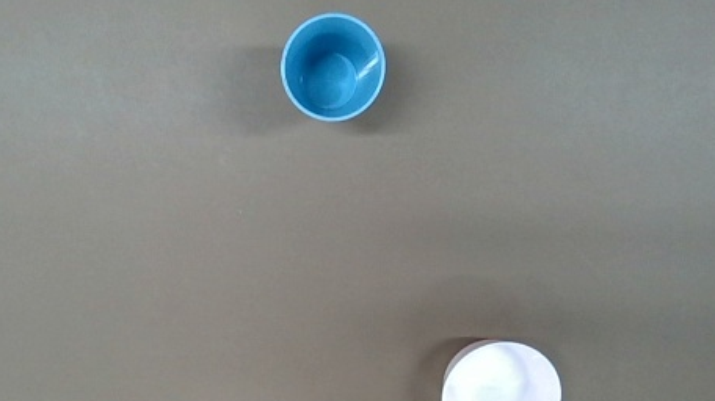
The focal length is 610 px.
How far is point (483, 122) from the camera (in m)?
0.587
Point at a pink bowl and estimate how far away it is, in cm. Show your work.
Position in the image: (500, 395)
Edges: (441, 397), (562, 397)
Apparent span = 562 - 441 = 121 px
Real span ≈ 12.0 cm
Distance = focal length × real span / apparent span = 610 × 12.0 / 121 = 60.5 cm
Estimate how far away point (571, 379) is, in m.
0.641
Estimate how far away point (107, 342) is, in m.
0.647
